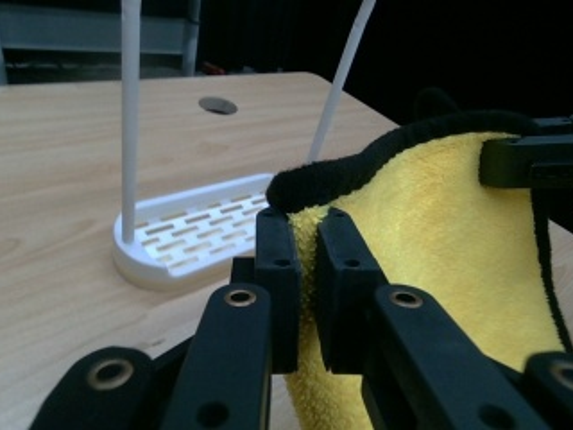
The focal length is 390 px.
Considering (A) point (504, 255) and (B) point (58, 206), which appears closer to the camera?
(A) point (504, 255)

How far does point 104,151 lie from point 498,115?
1.033ft

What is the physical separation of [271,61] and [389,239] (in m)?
2.646

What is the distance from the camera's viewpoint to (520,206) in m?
0.200

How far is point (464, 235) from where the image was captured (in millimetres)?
185

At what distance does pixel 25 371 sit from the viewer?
0.190m

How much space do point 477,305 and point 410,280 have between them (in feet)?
0.173

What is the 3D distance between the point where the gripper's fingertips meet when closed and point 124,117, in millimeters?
122

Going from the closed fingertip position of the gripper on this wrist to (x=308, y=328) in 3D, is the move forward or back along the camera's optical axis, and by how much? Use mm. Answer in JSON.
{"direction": "back", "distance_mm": 21}

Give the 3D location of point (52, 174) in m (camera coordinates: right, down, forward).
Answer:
(-0.193, -0.033, 0.308)

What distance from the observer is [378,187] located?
14.4 cm

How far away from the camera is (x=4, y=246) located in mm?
243

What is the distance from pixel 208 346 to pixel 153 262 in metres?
0.193

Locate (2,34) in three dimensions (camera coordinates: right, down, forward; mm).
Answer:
(-993, -630, 1289)

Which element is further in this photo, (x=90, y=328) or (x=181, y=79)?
(x=181, y=79)

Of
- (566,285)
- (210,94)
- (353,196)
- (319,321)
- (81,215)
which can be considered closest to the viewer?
(319,321)

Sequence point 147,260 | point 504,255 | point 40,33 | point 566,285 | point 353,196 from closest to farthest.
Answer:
point 353,196, point 504,255, point 147,260, point 566,285, point 40,33

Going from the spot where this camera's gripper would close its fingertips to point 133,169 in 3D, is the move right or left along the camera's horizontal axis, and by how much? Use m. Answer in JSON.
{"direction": "left", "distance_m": 0.085}

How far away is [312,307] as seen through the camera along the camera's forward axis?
3.71 inches

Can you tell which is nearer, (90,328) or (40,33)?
(90,328)

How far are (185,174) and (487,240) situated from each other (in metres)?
0.257

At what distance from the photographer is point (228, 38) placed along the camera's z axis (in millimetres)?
2289

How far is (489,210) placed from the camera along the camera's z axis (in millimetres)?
190

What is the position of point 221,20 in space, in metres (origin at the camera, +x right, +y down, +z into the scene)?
(-0.375, -1.109, 2.192)

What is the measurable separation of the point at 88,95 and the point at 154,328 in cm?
31.5

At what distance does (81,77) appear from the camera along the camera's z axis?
178.4cm

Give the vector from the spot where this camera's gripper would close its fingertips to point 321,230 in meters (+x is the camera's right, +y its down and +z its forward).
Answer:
(0.006, -0.004, -0.020)
